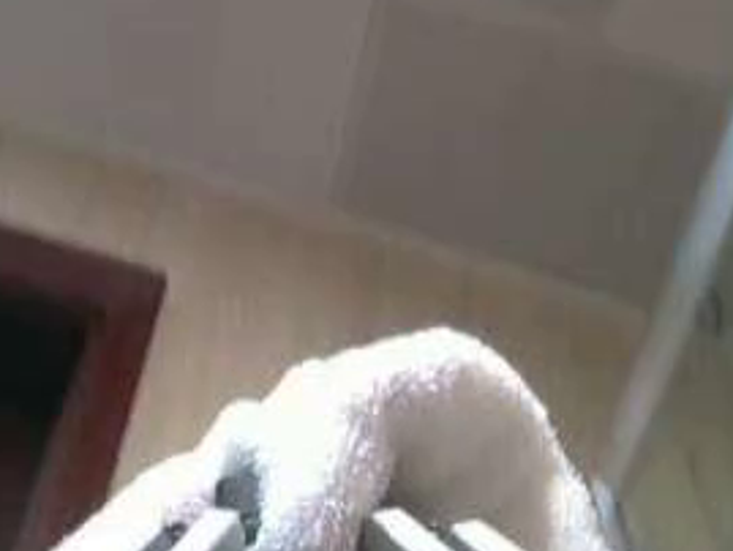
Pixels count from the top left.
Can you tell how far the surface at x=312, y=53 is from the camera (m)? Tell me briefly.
The depth is 1.18 m.
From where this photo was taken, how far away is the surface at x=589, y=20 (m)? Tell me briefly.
About 1.17 m from the camera.
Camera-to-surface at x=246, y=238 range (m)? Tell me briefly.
1.21 m from the camera.
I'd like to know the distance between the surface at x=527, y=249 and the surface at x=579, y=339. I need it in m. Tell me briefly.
Roughly 0.12 m in a straight line.
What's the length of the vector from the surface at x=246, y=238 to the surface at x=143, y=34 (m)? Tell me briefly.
Estimated: 0.25 m.
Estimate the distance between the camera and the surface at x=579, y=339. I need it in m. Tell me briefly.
The camera is 1.28 m from the surface at x=579, y=339.
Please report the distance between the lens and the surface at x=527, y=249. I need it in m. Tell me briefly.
About 1.30 m from the camera.
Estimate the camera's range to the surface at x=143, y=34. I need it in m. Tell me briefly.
I'd say 1.17 m.
